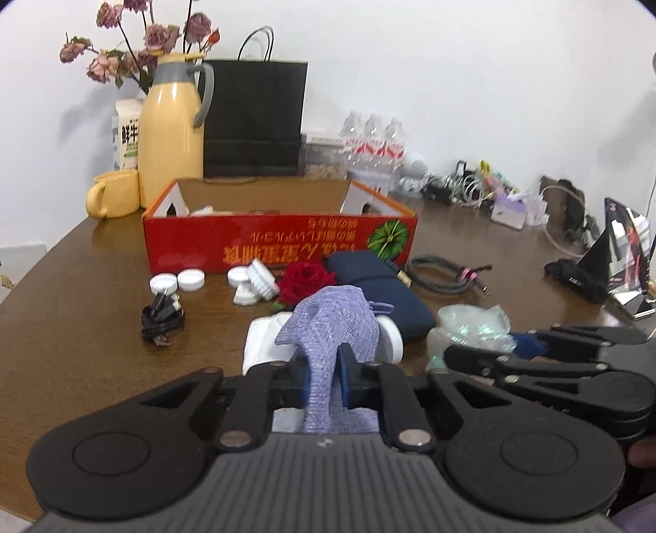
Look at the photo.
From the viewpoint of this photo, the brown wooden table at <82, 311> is 23.8 centimeters away.
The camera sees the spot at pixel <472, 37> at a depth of 72.1 centimeters.
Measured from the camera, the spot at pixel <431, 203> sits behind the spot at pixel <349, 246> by 46.2 centimeters.
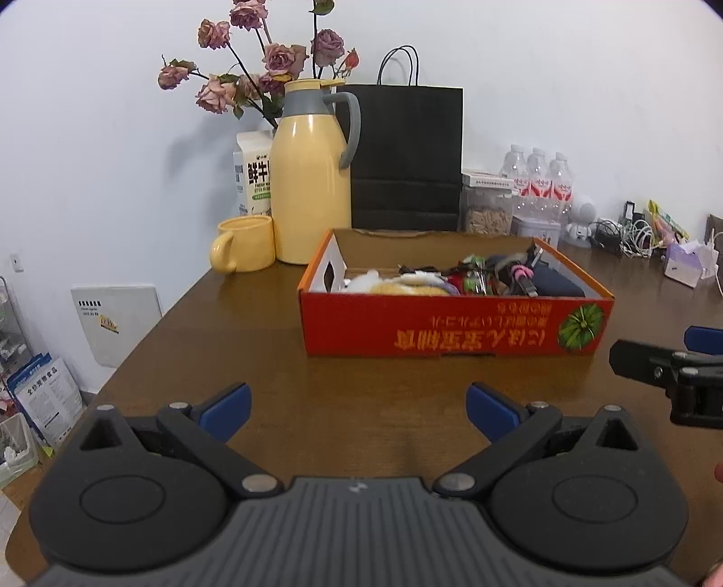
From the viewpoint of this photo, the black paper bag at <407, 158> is 62.6 centimeters away.
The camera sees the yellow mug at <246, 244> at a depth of 52.5 centimeters.
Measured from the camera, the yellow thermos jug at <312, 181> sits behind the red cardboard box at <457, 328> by 20.3 centimeters.
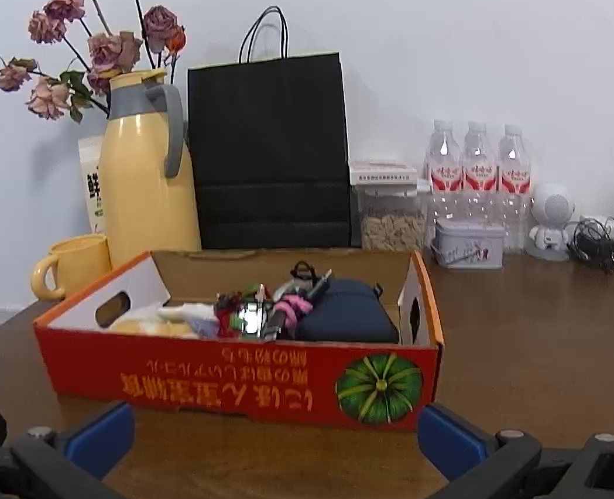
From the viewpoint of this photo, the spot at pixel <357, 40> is 70.9 centimeters away.
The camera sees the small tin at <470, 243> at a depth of 63.9 centimeters.
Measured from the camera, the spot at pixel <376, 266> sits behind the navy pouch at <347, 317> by 18.6 centimeters.
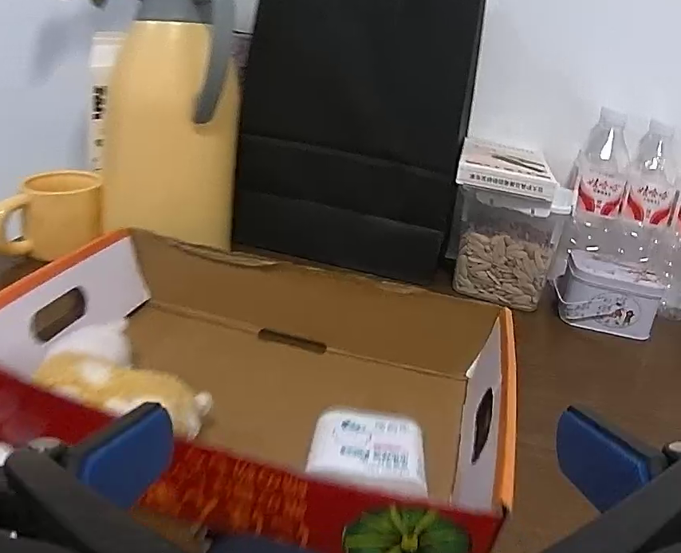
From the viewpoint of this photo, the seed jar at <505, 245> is 59.9 centimeters away.
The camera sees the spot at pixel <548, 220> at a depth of 57.0 centimeters.
